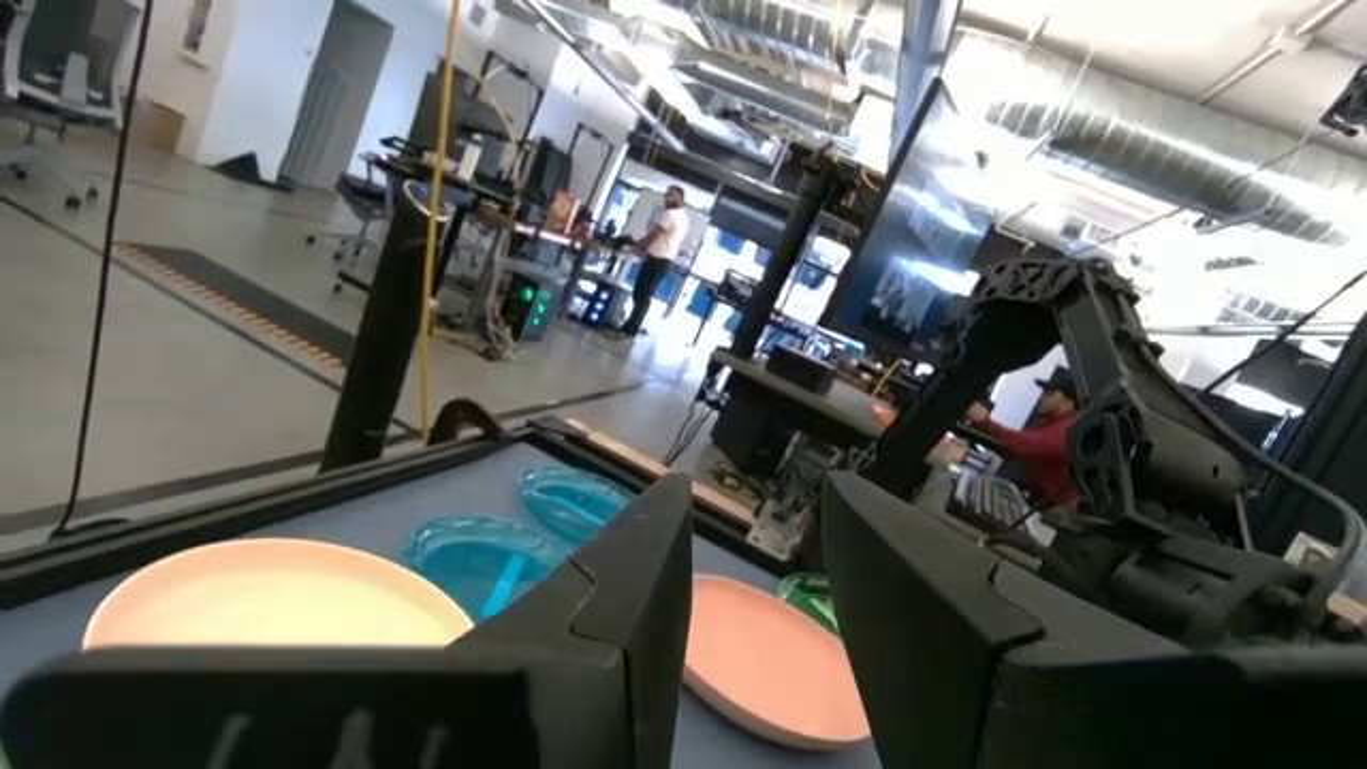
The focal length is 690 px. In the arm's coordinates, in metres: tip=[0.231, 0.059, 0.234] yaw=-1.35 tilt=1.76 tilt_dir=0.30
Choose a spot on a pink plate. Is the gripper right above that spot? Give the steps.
Pink plate: pixel (244, 590)
Spot straight below the gripper: below the picture
Error right in the picture ≈ -0.190 m
Error up in the picture ≈ 0.266 m
Picture right, in the arm's axes = (cos(yaw), sin(yaw)) = (cos(-1.35), sin(-1.35)) = (0.219, -0.976)
Picture up, in the arm's axes = (-sin(yaw), cos(yaw)) = (0.976, 0.219)
Move = error right × picture right + error up × picture up = -0.190 × (0.219, -0.976) + 0.266 × (0.976, 0.219) = (0.218, 0.244) m
Target = tip + move = (0.231, 0.059) + (0.218, 0.244) = (0.449, 0.303) m
Length of the move = √(0.218² + 0.244²) = 0.327 m
Lined up (within 0.02 m)? 0.327 ≥ 0.02, so no
